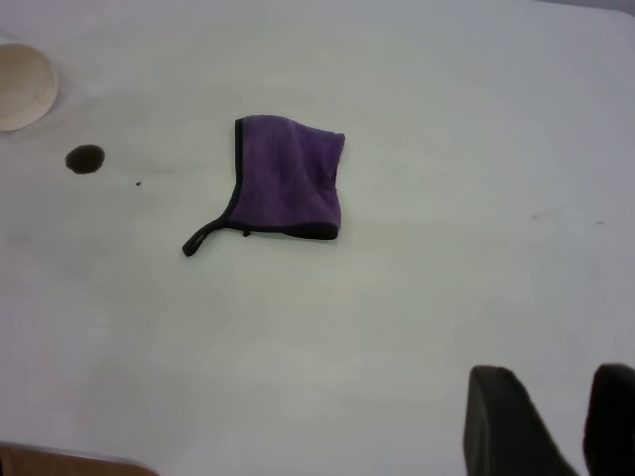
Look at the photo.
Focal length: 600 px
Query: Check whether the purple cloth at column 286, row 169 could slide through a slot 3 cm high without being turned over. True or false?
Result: True.
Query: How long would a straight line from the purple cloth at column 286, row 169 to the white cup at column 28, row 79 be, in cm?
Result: About 29.1 cm.
